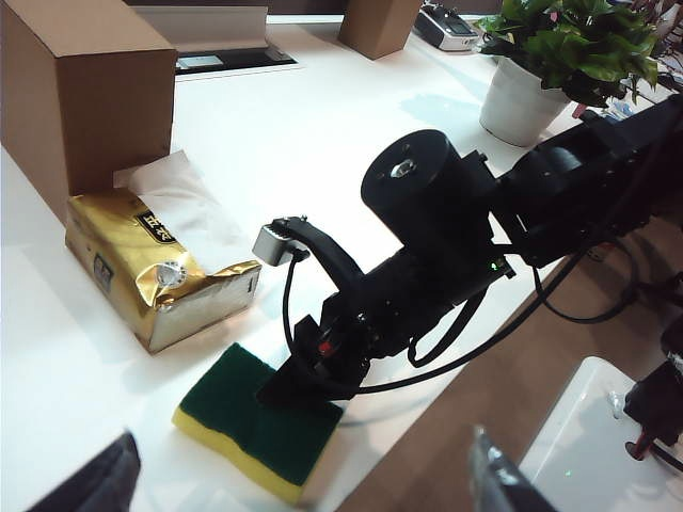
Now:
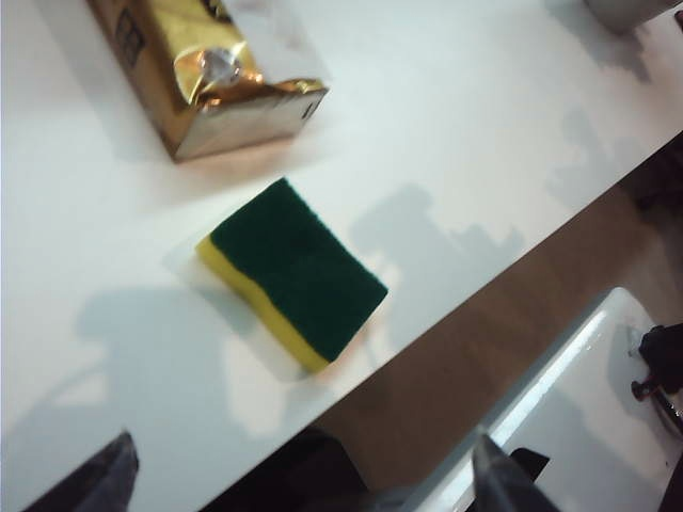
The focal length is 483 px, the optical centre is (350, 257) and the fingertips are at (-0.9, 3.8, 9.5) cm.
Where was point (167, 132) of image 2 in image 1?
[139, 333]
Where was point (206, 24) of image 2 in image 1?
[156, 247]
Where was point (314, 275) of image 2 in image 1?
[272, 414]
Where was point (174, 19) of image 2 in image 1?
[132, 251]
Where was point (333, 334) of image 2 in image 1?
[298, 459]
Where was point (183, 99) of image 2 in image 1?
[146, 305]
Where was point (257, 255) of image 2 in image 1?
[221, 411]
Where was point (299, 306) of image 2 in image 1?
[262, 443]
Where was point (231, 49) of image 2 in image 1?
[176, 260]
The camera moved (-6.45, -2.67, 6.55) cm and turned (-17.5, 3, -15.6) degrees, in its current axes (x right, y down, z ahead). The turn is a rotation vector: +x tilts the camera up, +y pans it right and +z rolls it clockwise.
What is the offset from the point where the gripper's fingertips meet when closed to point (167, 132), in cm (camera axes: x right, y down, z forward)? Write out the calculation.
Match in image 1: (139, 333)
Lens distortion: small
With the camera's turn undone = (139, 333) rotated by (17.5, -3, 15.6) degrees = (112, 120)
Parallax in x = 112 - 167 = -55 px
Pixels from centre = 112 - 350 = -238 px
Depth = (focal length * move right - pixels from centre * move ahead) / parallax = (483 * (-6.45) - (-238) * 6.55) / (-55) = (-3115.35 - (-1558.9)) / (-55) = -1556.45 / (-55) = 28.3 cm
Right of the camera = (x - centre x) * depth / focal length = (167 - 350) * 28.3 / 483 = -10.7 cm
Down from the camera = (y - centre y) * depth / focal length = (132 - 257) * 28.3 / 483 = -7.3 cm
Offset = (right, down, depth) - fingertips = (-10.7, -7.3, 28.3) - (-0.9, 3.8, 9.5) = (-9.8, -11.1, 18.8) cm
Between the fingers? no
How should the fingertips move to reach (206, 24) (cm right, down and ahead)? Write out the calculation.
Match in image 1: (156, 247)
Lens distortion: small
With the camera's turn undone = (156, 247) rotated by (17.5, -3, 15.6) degrees = (143, 31)
Parallax in x = 143 - 206 = -63 px
Pixels from centre = 143 - 350 = -207 px
Depth = (focal length * move right - pixels from centre * move ahead) / parallax = (483 * (-6.45) - (-207) * 6.55) / (-63) = (-3115.35 - (-1355.85)) / (-63) = -1759.5 / (-63) = 27.9 cm
Right of the camera = (x - centre x) * depth / focal length = (206 - 350) * 27.9 / 483 = -8.3 cm
Down from the camera = (y - centre y) * depth / focal length = (24 - 257) * 27.9 / 483 = -13.5 cm
Offset = (right, down, depth) - fingertips = (-8.3, -13.5, 27.9) - (-0.9, 3.8, 9.5) = (-7.4, -17.3, 18.4) cm
Between the fingers? no
